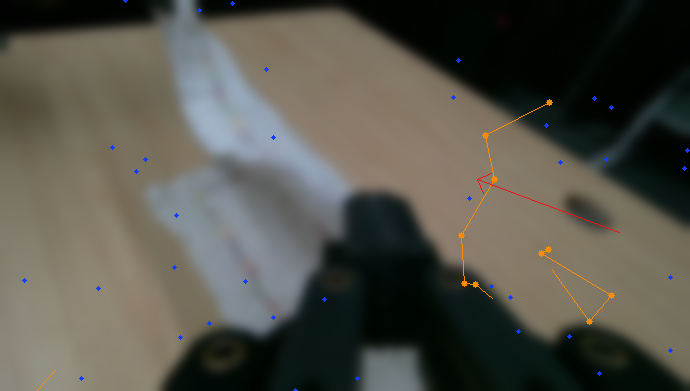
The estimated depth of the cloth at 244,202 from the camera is 29.8 cm.
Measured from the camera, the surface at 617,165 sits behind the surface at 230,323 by 147.8 cm.
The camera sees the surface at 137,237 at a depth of 25.9 cm.
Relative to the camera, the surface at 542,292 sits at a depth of 28.5 cm.
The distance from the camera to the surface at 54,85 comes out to 36.8 cm.
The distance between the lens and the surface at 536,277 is 29.5 cm.
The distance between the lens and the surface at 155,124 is 35.0 cm.
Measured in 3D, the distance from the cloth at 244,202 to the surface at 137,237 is 8.3 cm.
